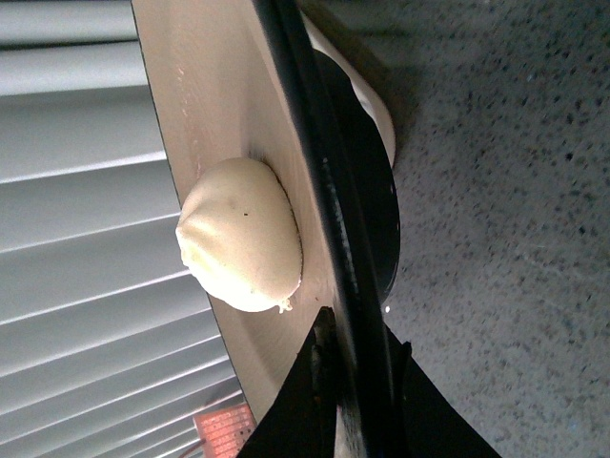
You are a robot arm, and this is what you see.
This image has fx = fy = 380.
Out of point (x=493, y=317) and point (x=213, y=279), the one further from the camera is point (x=493, y=317).
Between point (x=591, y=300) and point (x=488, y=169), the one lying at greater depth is point (x=488, y=169).
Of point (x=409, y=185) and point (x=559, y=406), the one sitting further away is point (x=409, y=185).
